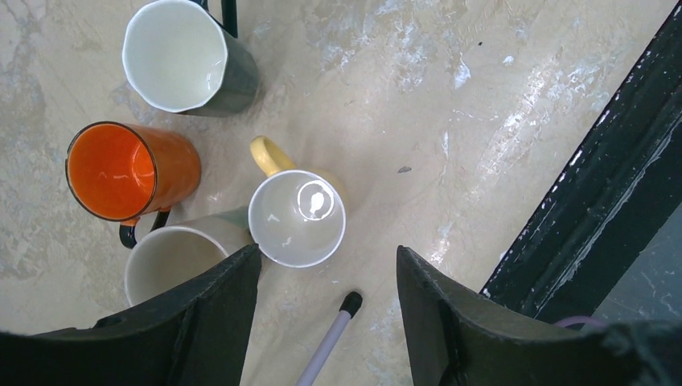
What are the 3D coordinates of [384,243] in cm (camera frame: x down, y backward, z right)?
(5.2, -38.0, 4.2)

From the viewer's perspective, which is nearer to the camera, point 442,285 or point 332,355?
point 442,285

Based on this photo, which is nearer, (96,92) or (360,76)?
(360,76)

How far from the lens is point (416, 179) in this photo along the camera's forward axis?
1.207ft

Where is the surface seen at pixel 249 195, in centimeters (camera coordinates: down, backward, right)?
(0.0, -38.5, -10.8)

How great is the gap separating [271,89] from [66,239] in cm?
31.0

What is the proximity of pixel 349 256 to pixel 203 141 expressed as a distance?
20.6 centimetres

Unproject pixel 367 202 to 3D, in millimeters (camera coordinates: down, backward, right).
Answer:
(7, -375, 22)

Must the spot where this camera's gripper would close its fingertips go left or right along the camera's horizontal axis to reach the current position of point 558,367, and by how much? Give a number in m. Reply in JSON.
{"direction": "right", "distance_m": 0.035}

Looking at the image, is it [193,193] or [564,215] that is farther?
[193,193]

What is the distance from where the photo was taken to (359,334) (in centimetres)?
39.8

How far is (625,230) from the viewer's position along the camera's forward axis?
0.350 metres

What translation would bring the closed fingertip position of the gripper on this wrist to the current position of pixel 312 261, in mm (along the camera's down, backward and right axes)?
(30, -138, -20)

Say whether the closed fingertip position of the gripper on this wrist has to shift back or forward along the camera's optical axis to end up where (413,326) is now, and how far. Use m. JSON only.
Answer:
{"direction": "back", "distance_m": 0.037}

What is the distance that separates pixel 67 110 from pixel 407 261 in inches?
17.58

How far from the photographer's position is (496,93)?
0.349m

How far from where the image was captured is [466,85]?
35.0 cm

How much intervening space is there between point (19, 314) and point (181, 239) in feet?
1.101

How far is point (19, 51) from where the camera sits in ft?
1.259

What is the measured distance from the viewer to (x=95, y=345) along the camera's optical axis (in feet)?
0.161

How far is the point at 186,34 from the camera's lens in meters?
0.274

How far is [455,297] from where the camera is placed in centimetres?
8.8

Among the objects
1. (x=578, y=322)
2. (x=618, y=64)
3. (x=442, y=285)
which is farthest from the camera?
(x=578, y=322)

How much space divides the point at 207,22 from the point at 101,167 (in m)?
0.189

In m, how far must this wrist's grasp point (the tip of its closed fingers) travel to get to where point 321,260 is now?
0.138

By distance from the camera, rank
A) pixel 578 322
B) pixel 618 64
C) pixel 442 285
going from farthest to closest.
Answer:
pixel 578 322 > pixel 618 64 > pixel 442 285

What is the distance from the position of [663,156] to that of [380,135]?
278mm
